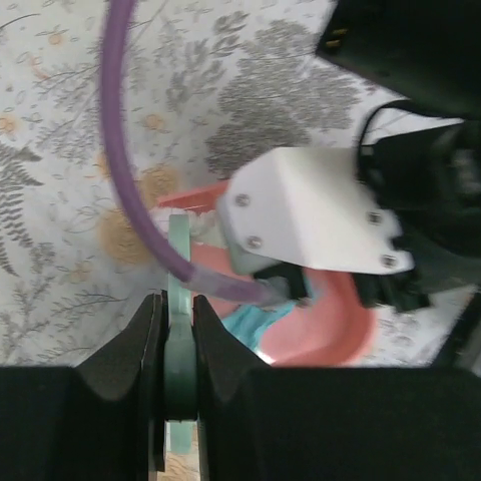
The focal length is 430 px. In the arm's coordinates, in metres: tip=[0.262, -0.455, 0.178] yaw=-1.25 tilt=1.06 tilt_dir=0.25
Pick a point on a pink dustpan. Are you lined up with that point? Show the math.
Pink dustpan: pixel (323, 335)
Spot straight below the gripper: (179, 299)
Gap right in the picture: about 0.124 m
Gap up in the picture: about -0.016 m
Picture right, in the arm's axes = (cos(yaw), sin(yaw)) = (cos(-1.25), sin(-1.25)) = (0.315, -0.949)
Picture up, in the arm's axes = (-sin(yaw), cos(yaw)) = (0.949, 0.315)
Move = gap right * picture right + gap up * picture up = 0.124 * (0.315, -0.949) + (-0.016) * (0.949, 0.315) = (0.024, -0.123) m
Target = tip + move = (0.262, -0.455) + (0.024, -0.123) = (0.286, -0.578) m
Length of the move = sqrt(0.024^2 + (-0.123)^2) = 0.125 m
Lined up (within 0.02 m)? 0.125 >= 0.02, so no
